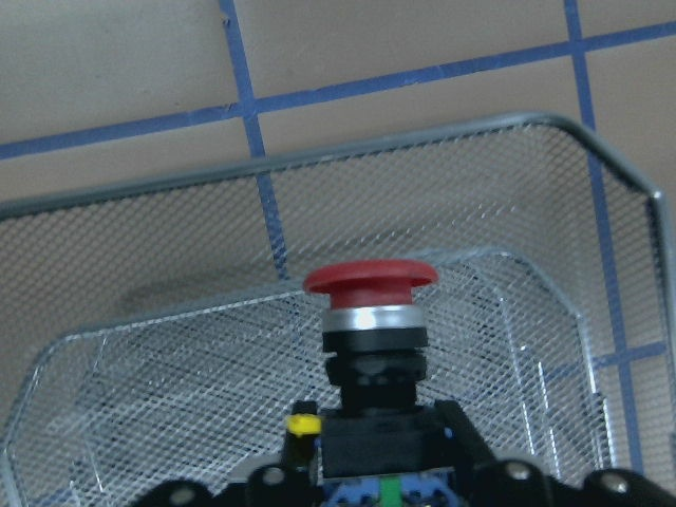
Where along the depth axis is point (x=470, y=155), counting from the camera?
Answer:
346mm
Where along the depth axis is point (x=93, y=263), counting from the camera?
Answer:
329mm
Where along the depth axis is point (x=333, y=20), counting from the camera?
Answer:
330mm
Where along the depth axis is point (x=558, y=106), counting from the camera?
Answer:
349mm
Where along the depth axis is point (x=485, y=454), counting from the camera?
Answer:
124mm
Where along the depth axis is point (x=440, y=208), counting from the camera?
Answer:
347mm
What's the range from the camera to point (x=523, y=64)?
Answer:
344mm
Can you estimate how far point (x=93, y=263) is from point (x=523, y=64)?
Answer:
325mm
